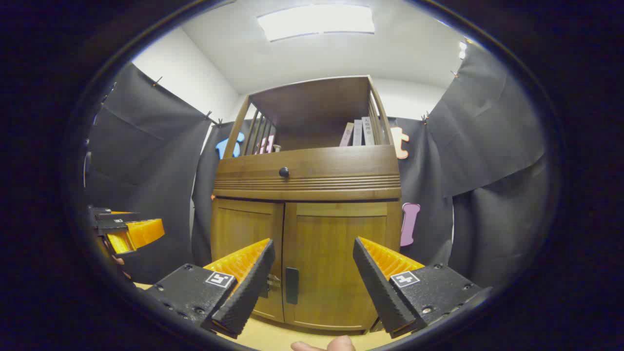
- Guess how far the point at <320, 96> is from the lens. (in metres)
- about 0.667 m
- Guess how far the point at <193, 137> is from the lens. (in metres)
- about 0.929 m
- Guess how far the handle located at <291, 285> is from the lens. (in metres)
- about 0.294 m
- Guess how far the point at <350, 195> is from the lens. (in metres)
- about 0.341 m
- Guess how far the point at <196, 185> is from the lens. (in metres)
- about 0.918 m
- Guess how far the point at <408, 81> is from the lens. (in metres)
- about 1.795 m
